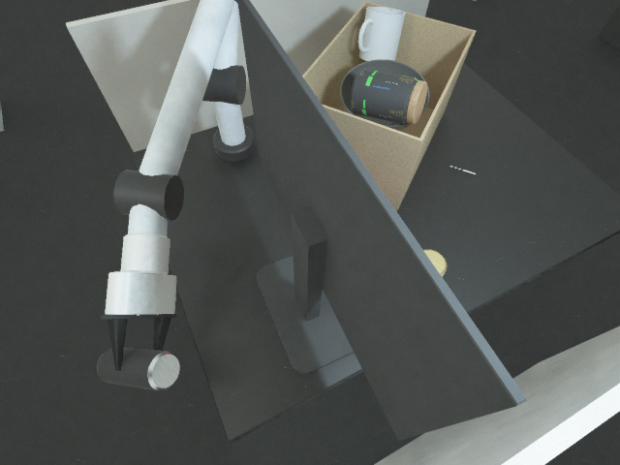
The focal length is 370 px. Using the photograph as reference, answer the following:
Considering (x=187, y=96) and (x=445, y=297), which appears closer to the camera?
(x=445, y=297)

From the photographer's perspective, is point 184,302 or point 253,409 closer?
point 253,409

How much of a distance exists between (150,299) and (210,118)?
0.72 metres

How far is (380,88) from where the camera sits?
0.68 metres

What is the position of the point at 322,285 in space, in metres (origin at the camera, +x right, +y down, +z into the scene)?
(0.018, 0.080, 0.568)

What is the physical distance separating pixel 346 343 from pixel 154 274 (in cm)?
34.0

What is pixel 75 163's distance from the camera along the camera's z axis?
1804 millimetres

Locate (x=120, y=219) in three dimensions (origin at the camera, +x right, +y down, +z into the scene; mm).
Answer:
(-827, -57, 1635)

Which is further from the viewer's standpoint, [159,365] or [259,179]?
[259,179]

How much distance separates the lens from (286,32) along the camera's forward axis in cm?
102.8

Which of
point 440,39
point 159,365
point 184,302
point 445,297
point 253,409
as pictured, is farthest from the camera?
point 440,39

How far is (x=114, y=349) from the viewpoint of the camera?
0.53m

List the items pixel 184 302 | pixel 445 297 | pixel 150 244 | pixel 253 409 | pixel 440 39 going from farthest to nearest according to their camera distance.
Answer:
pixel 440 39
pixel 184 302
pixel 253 409
pixel 150 244
pixel 445 297

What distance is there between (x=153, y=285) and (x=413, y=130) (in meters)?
0.72

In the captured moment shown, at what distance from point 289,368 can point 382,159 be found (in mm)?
414

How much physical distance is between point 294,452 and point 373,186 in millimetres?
1148

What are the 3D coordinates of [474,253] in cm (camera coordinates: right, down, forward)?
(33.8, 4.3, 77.0)

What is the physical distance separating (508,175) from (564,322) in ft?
2.85

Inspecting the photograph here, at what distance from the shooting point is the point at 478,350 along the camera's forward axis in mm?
230

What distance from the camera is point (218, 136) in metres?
0.89

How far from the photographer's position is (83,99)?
205.2 centimetres

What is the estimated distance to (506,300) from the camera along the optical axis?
4.789 feet

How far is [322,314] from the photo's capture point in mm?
685
